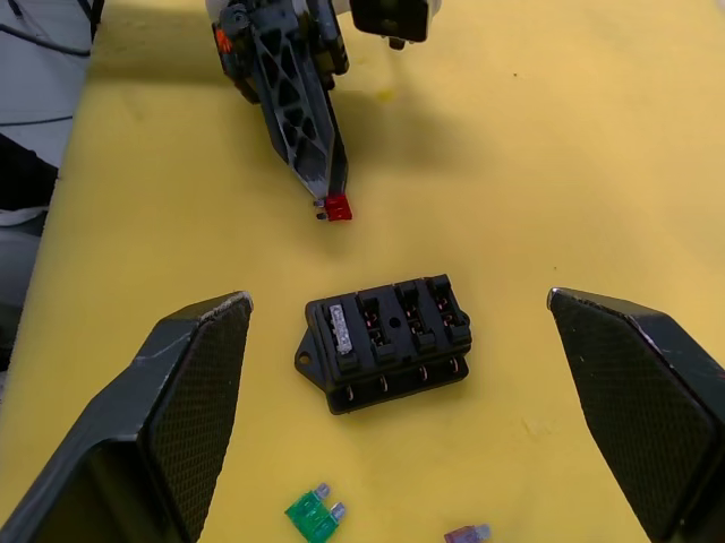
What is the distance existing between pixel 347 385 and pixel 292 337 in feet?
0.124

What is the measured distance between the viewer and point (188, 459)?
0.067 m

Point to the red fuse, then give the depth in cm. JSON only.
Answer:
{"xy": [335, 209], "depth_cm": 21.8}

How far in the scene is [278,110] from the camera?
0.660 ft

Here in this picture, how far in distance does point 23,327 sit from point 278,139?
13.5 centimetres

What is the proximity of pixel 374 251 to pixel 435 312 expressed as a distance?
54mm

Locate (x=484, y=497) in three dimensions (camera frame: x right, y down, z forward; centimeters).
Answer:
(5.1, 9.5, 18.1)

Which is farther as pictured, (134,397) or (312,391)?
(312,391)

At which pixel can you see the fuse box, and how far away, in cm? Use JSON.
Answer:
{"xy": [386, 339], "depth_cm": 18.0}

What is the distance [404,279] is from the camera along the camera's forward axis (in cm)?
22.6

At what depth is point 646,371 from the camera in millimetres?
70

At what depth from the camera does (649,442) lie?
0.069m

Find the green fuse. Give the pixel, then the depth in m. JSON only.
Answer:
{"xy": [315, 514], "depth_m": 0.163}

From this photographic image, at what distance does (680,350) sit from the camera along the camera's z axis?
2.66 inches

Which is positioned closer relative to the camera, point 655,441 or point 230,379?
point 655,441

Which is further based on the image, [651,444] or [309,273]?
[309,273]

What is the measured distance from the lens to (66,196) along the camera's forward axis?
0.704 feet

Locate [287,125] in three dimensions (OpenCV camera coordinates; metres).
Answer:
(-0.034, -0.066, 0.203)

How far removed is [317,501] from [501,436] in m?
0.085

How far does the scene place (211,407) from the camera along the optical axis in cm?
7.6
